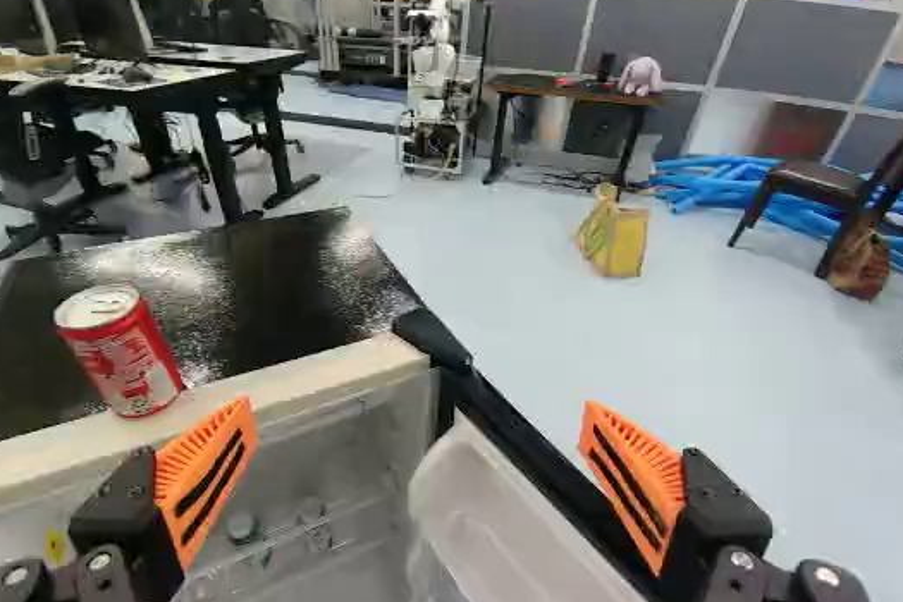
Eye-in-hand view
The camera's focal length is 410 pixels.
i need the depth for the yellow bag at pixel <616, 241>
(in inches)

78 inches from the camera.

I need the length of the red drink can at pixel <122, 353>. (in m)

I make the red drink can at pixel <122, 353> about 0.11 meters.

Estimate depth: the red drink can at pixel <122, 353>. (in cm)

About 31 centimeters from the camera.

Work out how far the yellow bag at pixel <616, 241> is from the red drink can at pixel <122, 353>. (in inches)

Roughly 82 inches in a straight line.

